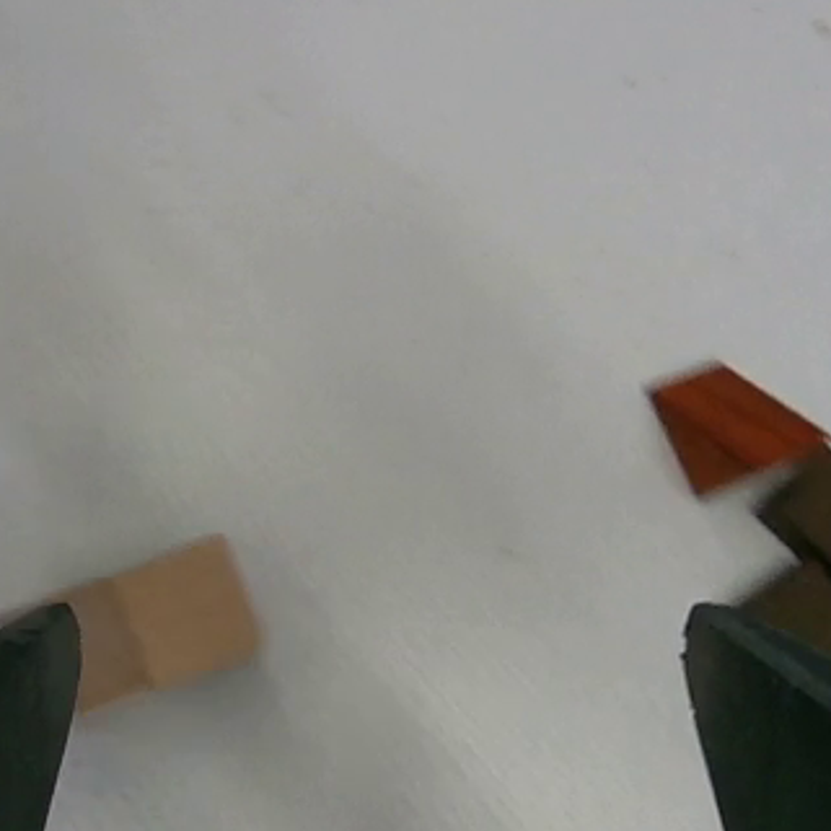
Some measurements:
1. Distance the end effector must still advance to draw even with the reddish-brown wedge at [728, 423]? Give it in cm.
Approximately 13.4 cm
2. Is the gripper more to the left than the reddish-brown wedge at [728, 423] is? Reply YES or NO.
YES
